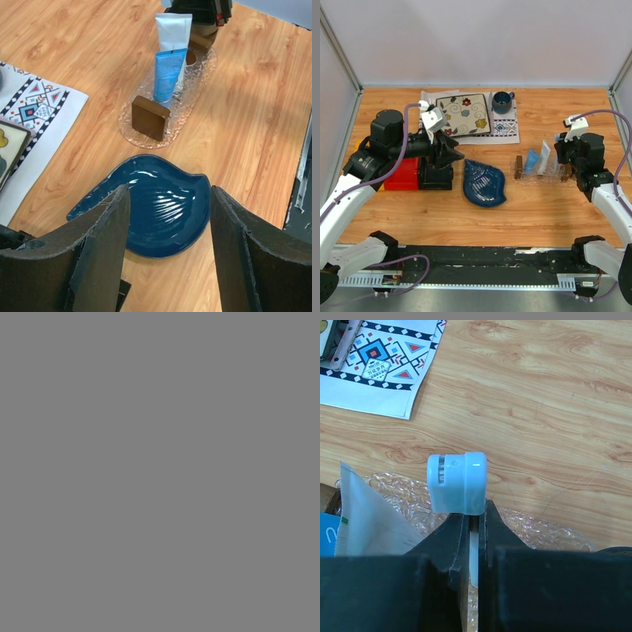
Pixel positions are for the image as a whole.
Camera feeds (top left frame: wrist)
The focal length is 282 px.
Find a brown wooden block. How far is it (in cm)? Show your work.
Location: (150, 118)
Edge pixels: (131, 110), (164, 125)
Apparent size = √((164 - 131)² + (125 - 110)²) = 36 px
Physical size ≈ 5.8 cm
Depth = focal length · physical size / apparent size = 282 · 5.8 / 36 = 45.4 cm
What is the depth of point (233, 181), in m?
0.48
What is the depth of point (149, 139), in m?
0.50
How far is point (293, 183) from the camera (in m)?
0.50
